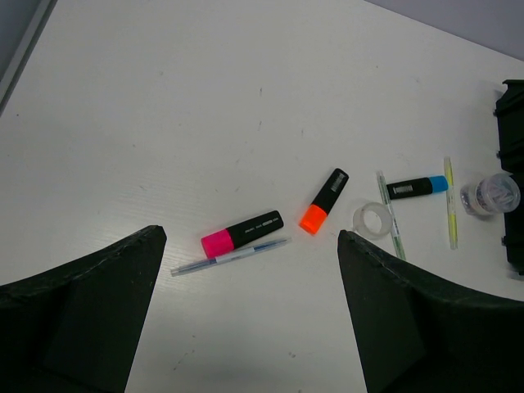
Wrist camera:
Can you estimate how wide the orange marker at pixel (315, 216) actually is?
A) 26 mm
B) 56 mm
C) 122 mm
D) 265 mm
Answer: A) 26 mm
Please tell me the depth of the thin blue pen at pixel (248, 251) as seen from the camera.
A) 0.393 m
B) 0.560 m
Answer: A) 0.393 m
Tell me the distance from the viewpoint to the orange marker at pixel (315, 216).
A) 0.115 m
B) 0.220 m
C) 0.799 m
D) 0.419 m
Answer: D) 0.419 m
